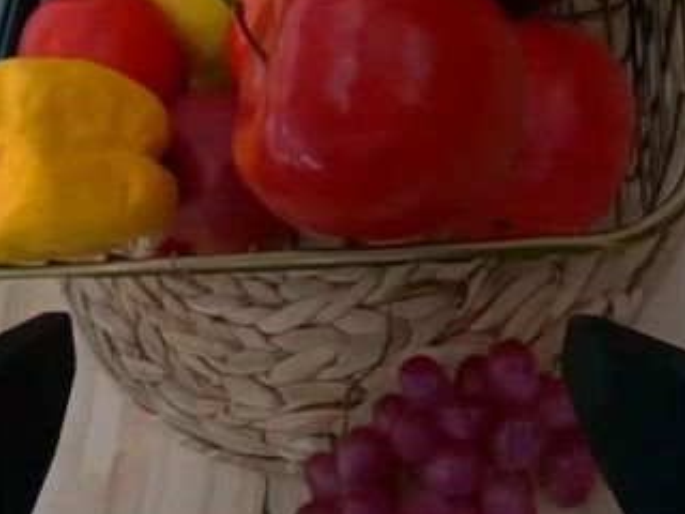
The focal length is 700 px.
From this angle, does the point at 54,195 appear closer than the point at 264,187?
No

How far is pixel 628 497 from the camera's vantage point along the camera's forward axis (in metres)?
0.10

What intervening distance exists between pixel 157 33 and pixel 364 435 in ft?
0.63

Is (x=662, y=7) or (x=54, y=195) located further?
(x=662, y=7)

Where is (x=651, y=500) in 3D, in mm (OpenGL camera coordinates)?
(39, -31, -93)

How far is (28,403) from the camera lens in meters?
0.09

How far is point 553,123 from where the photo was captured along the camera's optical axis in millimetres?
227

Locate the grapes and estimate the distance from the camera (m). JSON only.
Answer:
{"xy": [448, 472], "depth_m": 0.239}

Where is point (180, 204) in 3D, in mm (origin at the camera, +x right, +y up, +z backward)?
(-67, 22, -282)

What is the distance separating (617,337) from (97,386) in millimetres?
335

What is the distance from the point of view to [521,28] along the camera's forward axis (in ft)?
0.78

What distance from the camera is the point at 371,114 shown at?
0.552ft

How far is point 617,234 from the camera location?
0.539ft

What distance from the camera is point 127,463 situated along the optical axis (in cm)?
35.7

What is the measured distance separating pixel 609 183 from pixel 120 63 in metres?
0.20

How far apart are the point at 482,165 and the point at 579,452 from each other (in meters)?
0.12

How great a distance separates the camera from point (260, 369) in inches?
13.08

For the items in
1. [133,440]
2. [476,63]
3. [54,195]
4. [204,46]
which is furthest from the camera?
[133,440]
